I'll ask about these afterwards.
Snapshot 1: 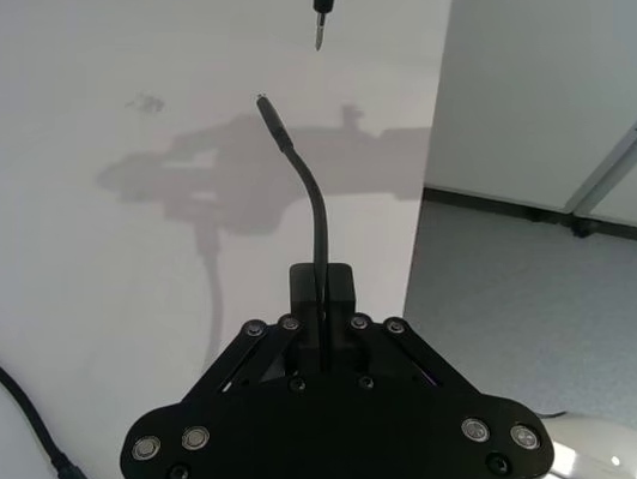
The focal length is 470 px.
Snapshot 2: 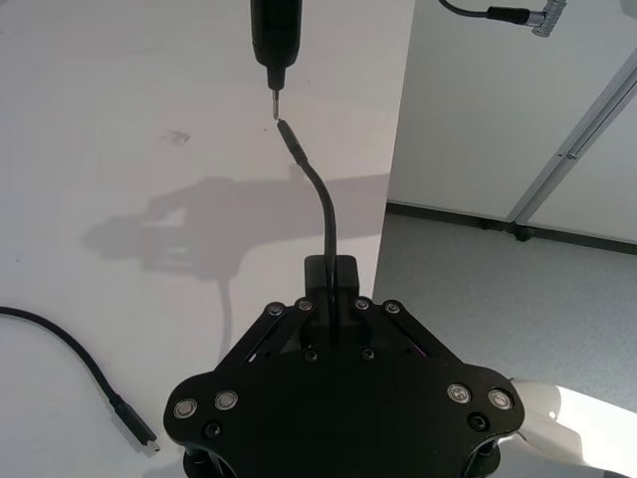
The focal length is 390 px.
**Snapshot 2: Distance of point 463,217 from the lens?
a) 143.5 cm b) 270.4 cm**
a) 143.5 cm

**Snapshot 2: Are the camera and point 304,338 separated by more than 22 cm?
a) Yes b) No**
b) No

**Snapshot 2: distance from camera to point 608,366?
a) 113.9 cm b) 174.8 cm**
a) 113.9 cm

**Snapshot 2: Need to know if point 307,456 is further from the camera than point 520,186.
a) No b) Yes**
a) No

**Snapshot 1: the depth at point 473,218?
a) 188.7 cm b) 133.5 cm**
b) 133.5 cm

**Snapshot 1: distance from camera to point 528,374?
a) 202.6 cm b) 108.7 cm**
b) 108.7 cm

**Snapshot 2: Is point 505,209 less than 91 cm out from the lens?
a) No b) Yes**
a) No

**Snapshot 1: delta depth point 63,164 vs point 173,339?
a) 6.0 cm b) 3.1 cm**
a) 6.0 cm

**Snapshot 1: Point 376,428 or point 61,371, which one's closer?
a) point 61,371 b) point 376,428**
b) point 376,428

